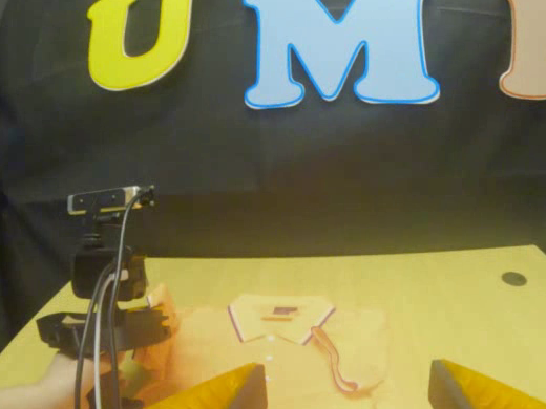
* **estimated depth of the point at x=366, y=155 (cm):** 60.1
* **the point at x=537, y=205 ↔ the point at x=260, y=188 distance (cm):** 61.3
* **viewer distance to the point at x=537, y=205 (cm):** 57.5
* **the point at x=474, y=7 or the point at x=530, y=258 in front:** point at x=474, y=7
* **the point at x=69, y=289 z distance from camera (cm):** 65.7
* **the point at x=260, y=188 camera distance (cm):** 66.8
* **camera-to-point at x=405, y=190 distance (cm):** 62.0
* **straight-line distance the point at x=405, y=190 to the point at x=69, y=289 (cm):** 79.1
